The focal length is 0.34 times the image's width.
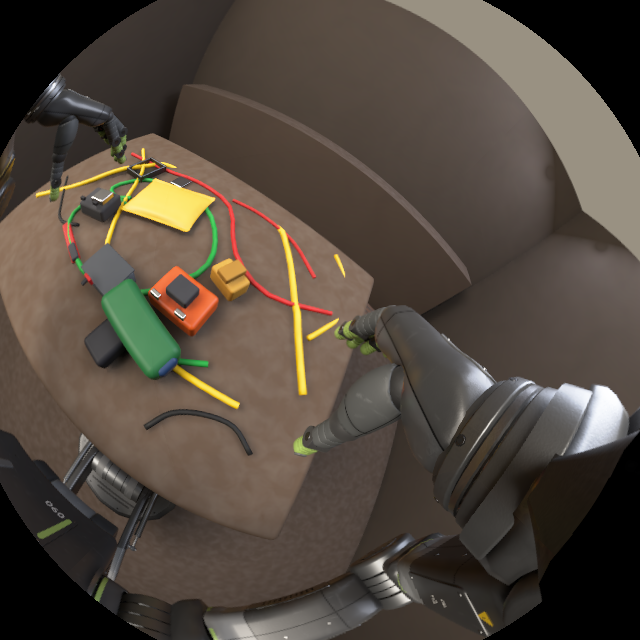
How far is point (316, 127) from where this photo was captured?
124.4cm

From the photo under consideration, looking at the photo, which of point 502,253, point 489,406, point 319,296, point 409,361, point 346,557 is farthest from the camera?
point 502,253

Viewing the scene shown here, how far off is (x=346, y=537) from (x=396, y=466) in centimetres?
66.7

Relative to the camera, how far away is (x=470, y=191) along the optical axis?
1.185m

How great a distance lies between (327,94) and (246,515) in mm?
2235

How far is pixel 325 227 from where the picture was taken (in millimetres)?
1606

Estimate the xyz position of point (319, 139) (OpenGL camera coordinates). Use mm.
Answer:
(-3, 1259, -1141)

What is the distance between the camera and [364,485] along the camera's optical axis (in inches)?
48.00

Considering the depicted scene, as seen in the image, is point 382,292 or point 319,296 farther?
point 382,292

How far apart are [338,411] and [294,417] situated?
39.2 centimetres

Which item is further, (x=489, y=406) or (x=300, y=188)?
(x=300, y=188)

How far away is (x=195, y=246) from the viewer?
0.500m

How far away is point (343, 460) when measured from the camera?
124.3cm

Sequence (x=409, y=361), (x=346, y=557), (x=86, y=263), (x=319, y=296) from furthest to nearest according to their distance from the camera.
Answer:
(x=346, y=557) > (x=319, y=296) > (x=86, y=263) > (x=409, y=361)

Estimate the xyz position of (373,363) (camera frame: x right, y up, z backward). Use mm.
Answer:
(449, -365, -1755)

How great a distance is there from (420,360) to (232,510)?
1.564ft

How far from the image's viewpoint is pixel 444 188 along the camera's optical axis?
127.1cm

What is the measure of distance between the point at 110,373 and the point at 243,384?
0.984 ft

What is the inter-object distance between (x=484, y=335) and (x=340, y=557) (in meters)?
1.984

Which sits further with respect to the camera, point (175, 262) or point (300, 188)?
point (300, 188)

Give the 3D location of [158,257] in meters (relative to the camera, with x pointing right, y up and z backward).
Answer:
(-0.412, 0.160, -0.429)

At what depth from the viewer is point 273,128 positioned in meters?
1.090

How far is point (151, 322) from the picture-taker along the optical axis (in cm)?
31.0
